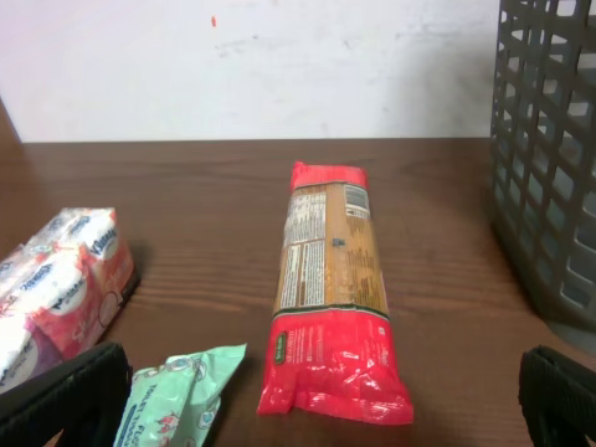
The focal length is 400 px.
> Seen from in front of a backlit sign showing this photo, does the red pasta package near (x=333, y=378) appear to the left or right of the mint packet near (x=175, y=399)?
Right
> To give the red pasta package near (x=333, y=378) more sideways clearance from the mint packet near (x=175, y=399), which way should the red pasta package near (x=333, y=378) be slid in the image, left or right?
Right
